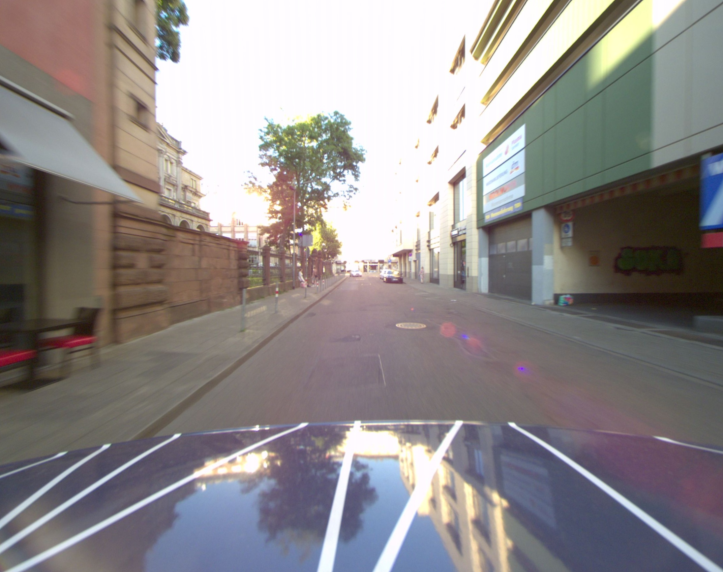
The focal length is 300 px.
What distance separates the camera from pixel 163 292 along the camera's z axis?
707 cm

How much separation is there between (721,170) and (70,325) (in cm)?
1187

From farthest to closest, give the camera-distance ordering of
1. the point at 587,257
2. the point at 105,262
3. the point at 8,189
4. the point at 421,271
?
the point at 421,271 → the point at 587,257 → the point at 105,262 → the point at 8,189

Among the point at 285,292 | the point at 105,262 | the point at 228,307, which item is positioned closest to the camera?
the point at 105,262

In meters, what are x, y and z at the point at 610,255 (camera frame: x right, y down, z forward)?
(10.04, -1.25, 12.20)

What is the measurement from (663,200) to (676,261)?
251 cm

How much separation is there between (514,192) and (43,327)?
1583cm

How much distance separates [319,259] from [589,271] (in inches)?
1107

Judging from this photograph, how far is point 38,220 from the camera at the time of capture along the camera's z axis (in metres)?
4.11

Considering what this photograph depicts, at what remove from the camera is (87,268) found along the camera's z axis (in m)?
4.83

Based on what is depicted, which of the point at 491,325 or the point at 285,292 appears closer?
the point at 491,325

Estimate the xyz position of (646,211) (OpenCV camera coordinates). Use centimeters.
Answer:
(1144, -302, 1206)

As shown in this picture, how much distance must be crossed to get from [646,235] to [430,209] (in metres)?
20.7

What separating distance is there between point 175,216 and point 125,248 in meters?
32.0

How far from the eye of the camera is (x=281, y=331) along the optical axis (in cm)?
804

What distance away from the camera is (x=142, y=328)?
6.22 meters

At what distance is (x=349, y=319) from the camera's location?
33.8ft

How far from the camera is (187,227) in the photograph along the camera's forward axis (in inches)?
1409

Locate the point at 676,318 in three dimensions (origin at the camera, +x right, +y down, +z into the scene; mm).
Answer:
(9613, 966, 9354)

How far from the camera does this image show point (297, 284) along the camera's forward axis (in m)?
22.0

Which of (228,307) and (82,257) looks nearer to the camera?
(82,257)

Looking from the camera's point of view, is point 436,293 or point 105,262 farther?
point 436,293

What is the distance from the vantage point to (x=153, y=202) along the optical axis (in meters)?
6.56
